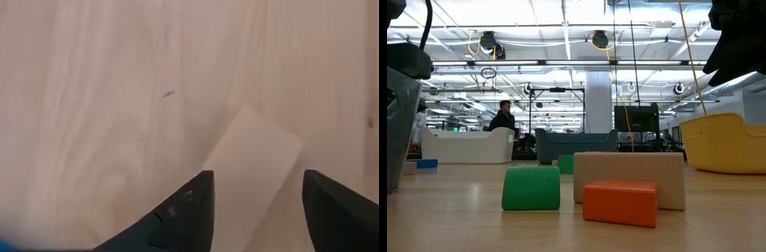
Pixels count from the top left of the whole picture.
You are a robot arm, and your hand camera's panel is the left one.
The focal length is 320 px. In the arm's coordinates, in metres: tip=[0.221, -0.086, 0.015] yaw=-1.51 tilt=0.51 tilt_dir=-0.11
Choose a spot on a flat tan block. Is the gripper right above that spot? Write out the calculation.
Flat tan block: pixel (249, 150)
Where the gripper would land: (247, 187)
Offset right in the picture ~ 0.001 m
Offset up in the picture ~ 0.015 m
Picture right, in the arm's axes = (cos(yaw), sin(yaw)) = (cos(-1.51), sin(-1.51)) = (0.061, -0.998)
Picture up, in the arm's axes = (-sin(yaw), cos(yaw)) = (0.998, 0.061)
Move = offset right * picture right + offset up * picture up = 0.001 * (0.061, -0.998) + 0.015 * (0.998, 0.061) = (0.015, 0.000) m
New position = tip + move = (0.221, -0.086) + (0.015, 0.000) = (0.236, -0.086) m
Distance to move = sqrt(0.015**2 + 0.000**2) = 0.015 m
Lined up (within 0.02 m)? 0.015 < 0.02, so yes
